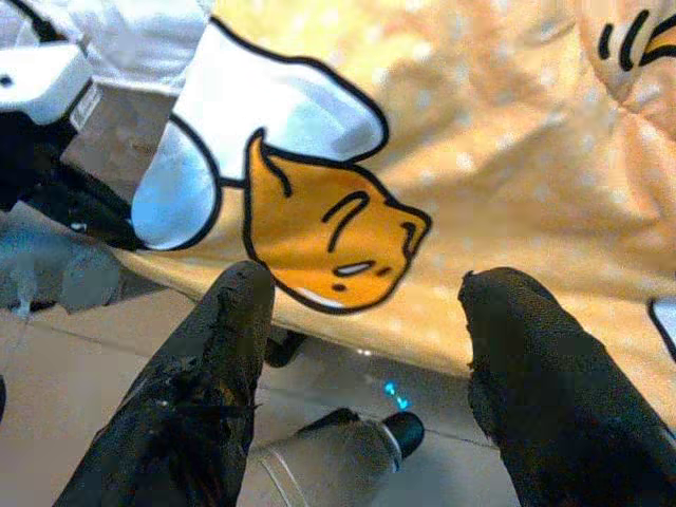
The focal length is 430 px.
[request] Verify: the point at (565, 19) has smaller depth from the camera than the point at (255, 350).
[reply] Nope
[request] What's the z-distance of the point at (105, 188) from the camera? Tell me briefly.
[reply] Depth: 26.8 centimetres.
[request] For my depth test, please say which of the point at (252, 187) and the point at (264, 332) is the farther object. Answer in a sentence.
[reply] The point at (252, 187) sits farther back.
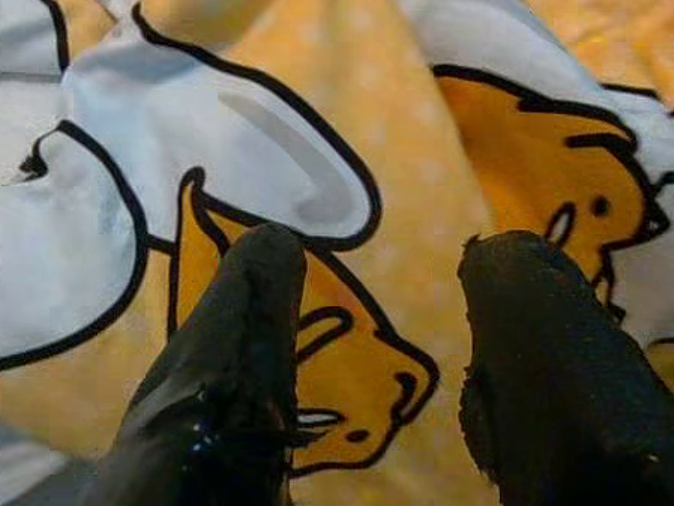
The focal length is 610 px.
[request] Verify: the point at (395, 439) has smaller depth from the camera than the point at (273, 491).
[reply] Nope
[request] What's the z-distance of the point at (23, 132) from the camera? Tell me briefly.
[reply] Depth: 29.7 centimetres.
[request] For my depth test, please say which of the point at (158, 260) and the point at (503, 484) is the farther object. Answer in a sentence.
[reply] The point at (158, 260) sits farther back.
